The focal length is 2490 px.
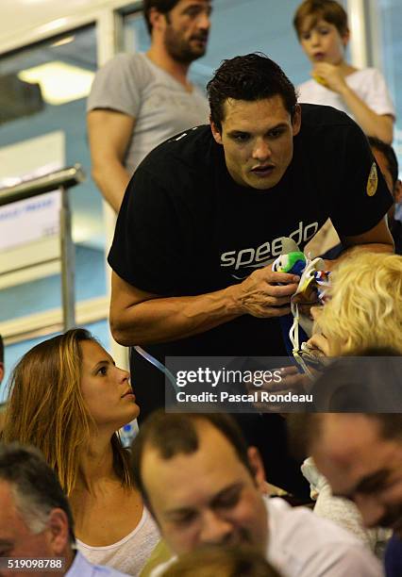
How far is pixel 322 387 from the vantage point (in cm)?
350

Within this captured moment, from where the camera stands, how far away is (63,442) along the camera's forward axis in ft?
16.6

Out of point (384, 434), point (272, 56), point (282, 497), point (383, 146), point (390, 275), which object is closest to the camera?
point (384, 434)

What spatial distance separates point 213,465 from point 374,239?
2.11 metres

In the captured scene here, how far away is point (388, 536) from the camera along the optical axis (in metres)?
3.66

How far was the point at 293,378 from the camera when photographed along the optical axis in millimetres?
4477

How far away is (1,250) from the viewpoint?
9352 millimetres

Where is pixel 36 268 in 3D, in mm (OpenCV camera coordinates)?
(-656, -81, 9922)

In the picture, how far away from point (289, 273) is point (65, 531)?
1074mm

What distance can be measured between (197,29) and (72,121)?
10.4 feet

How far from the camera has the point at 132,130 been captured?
7242 mm

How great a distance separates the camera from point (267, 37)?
382 inches

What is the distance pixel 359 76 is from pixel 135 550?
342cm

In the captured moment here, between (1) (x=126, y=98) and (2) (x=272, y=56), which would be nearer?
(1) (x=126, y=98)

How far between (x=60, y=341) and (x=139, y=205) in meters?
0.33

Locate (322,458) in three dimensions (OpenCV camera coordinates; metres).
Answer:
(0.16, 0.23, 3.30)

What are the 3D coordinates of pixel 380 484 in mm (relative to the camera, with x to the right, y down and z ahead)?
(227, 247, 3146)

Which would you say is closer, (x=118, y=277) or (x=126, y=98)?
(x=118, y=277)

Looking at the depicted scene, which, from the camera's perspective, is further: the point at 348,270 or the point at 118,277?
the point at 118,277

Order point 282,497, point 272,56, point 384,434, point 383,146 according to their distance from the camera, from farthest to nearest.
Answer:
point 272,56 > point 383,146 > point 282,497 > point 384,434

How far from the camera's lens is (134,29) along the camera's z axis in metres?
10.4

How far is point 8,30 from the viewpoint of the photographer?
11328 mm

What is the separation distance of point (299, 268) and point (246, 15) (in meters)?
5.33
